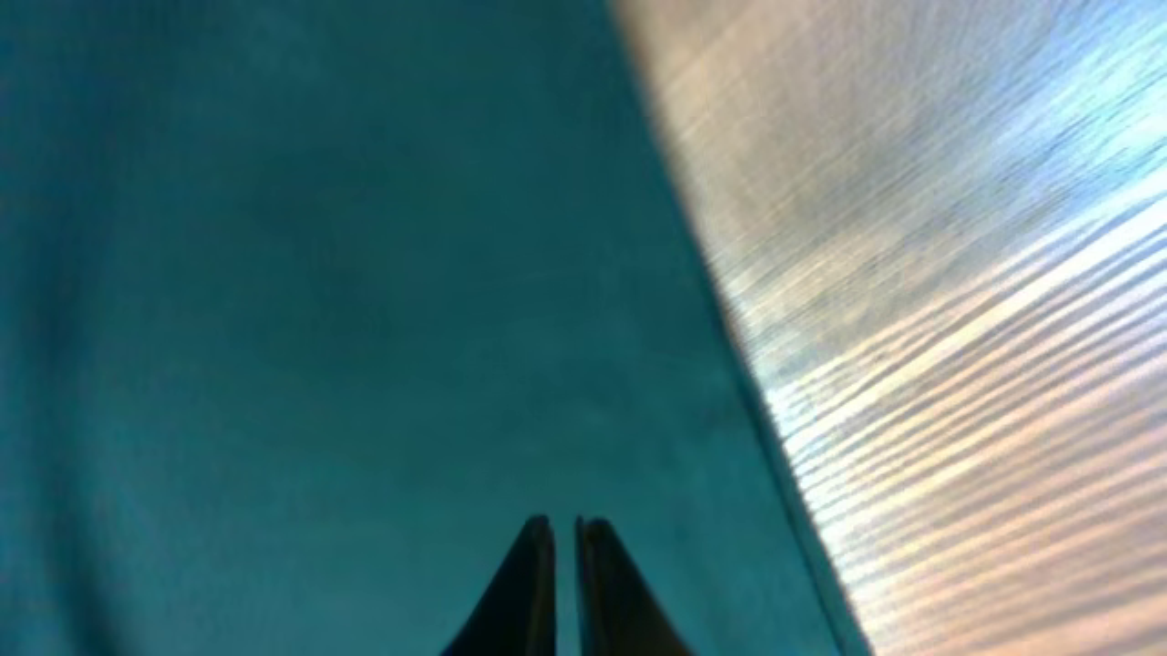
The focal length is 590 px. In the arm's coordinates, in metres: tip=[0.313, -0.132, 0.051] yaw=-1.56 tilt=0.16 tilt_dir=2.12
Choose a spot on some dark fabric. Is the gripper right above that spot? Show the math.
Dark fabric: at (367, 347)
Spot straight below the gripper: (612, 347)
Gap right in the picture ≈ -0.066 m
Gap up in the picture ≈ -0.005 m
Picture right, in the arm's axes = (cos(yaw), sin(yaw)) = (cos(-1.56), sin(-1.56)) = (0.011, -1.000)
Picture up, in the arm's axes = (-sin(yaw), cos(yaw)) = (1.000, 0.011)
Move = gap right × picture right + gap up × picture up = -0.066 × (0.011, -1.000) + (-0.005) × (1.000, 0.011) = (-0.006, 0.066) m
Goal = tip + move = (0.313, -0.132) + (-0.006, 0.066) = (0.307, -0.066) m
Distance to move = √((-0.006)² + 0.066²) = 0.066 m
Lined up (within 0.02 m)? 0.066 ≥ 0.02, so no
